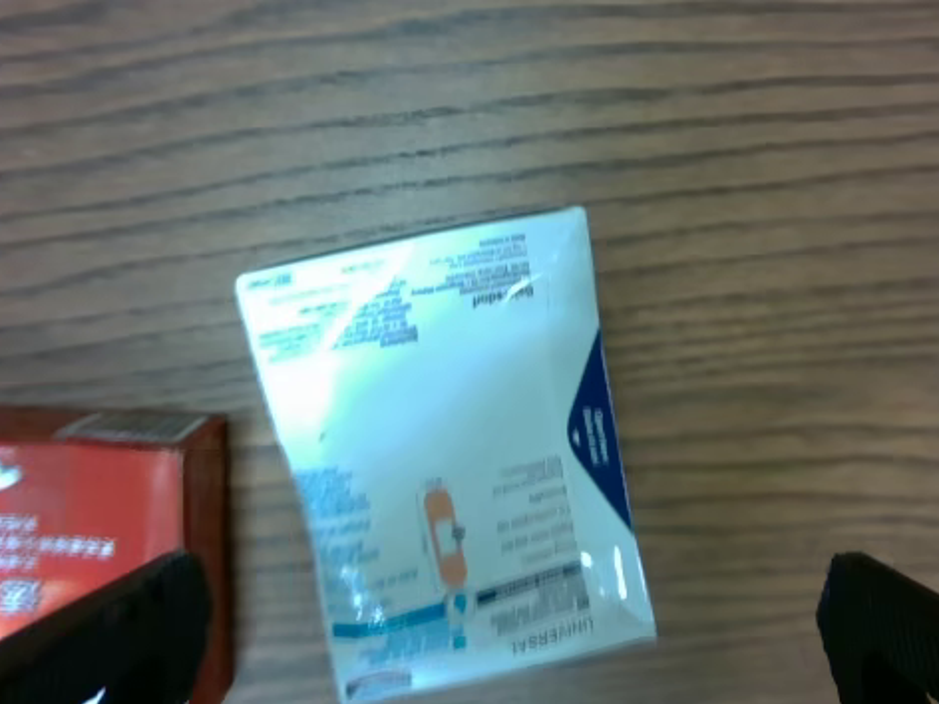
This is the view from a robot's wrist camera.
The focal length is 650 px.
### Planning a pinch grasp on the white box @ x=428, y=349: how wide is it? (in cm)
Roughly 7.4 cm.

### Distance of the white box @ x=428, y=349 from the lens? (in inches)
Its depth is about 5.8 in.

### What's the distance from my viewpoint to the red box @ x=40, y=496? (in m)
Roughly 0.155 m.

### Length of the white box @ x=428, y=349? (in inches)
Maybe 4.2 in.

